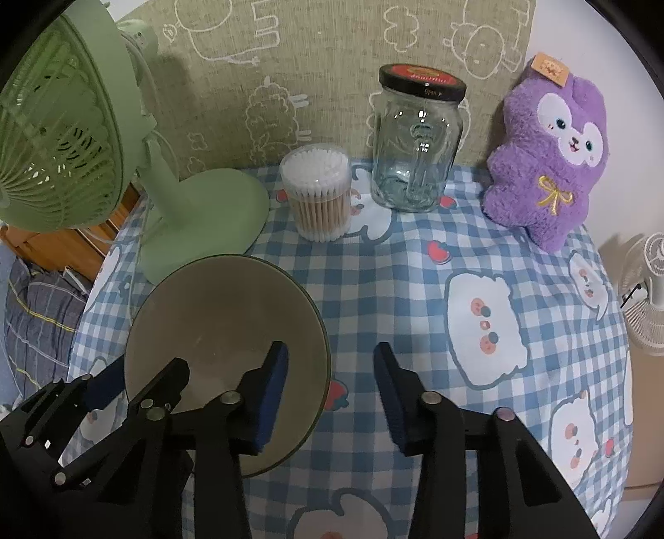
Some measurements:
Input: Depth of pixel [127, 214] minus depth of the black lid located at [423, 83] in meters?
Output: About 0.186 m.
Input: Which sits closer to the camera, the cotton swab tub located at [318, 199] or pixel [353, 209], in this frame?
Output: The cotton swab tub located at [318, 199].
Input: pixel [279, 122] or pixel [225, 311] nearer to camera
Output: Pixel [225, 311].
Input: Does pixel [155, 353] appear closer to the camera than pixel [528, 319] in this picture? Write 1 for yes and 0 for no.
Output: 1
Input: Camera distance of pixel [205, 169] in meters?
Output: About 0.305 m.
